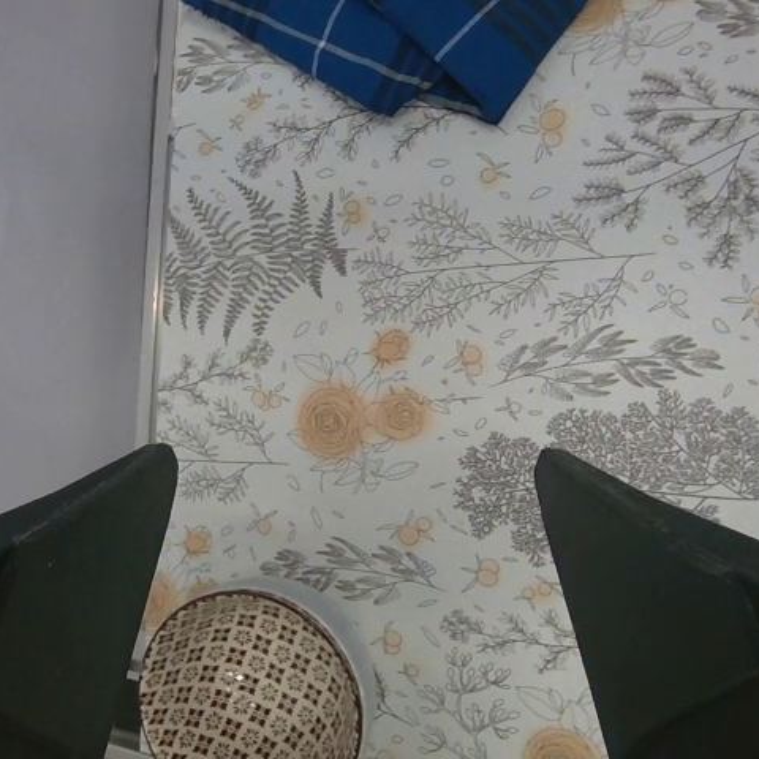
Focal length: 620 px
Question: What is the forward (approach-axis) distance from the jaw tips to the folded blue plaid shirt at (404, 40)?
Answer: 0.273 m

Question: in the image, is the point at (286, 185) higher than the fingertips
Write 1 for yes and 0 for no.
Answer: 1

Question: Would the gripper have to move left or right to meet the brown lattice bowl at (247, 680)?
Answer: left

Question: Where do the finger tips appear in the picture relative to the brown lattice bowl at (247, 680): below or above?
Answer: above

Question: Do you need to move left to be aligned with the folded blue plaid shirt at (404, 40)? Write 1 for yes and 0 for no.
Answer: 0

